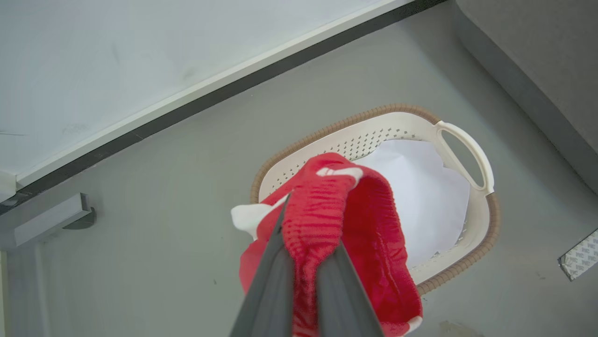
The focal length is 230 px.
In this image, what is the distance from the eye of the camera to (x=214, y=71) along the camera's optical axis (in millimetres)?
486

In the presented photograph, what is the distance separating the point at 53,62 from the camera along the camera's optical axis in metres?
0.336

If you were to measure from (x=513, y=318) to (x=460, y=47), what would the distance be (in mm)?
575

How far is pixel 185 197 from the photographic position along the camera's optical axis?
0.491 meters

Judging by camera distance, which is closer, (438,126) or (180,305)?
(438,126)

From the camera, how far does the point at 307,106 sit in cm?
53.1

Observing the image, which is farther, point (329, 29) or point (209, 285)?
point (329, 29)

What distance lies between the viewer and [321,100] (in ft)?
1.746

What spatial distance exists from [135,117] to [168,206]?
0.683 feet

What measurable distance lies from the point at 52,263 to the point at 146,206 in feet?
0.827

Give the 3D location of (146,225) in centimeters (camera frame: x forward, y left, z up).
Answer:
(48.0, 32.8, -10.2)

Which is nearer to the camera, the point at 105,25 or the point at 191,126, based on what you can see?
the point at 105,25

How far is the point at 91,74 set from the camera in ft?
1.247

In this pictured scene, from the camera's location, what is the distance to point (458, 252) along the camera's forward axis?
0.929ft

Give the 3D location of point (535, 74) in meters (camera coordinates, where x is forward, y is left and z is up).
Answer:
(0.361, -0.394, 0.173)

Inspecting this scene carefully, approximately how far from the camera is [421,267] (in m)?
0.305

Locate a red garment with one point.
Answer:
(359, 224)

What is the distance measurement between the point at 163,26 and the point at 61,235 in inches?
20.16
